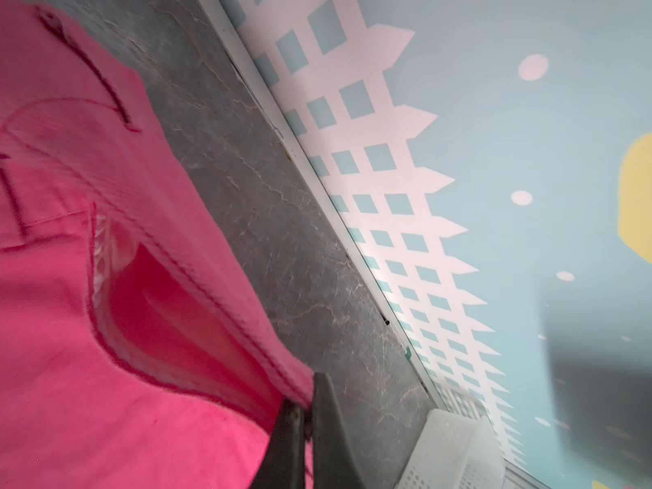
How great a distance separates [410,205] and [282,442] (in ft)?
0.932

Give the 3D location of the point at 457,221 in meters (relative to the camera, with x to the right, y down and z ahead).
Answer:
(0.135, -0.023, 0.293)

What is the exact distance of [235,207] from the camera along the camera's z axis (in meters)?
0.281

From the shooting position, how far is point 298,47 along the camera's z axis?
254mm

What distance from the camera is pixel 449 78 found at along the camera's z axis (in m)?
0.203

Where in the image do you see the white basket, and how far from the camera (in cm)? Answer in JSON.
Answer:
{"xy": [455, 448], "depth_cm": 56.7}

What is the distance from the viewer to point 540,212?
23.6 cm

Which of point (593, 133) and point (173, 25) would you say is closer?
point (593, 133)

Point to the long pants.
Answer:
[40,318]

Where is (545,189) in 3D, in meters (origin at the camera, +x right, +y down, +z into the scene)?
(0.168, -0.040, 0.221)

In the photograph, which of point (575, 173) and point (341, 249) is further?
point (341, 249)

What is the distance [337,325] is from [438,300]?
155 mm

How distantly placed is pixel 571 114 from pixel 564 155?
0.028 m

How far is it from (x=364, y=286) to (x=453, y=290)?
12.9 cm

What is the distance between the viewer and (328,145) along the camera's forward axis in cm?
32.3

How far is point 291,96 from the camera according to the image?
0.986 ft

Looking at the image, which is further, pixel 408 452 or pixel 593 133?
pixel 408 452

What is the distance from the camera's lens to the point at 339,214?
1.352 feet

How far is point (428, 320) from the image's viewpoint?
492 mm
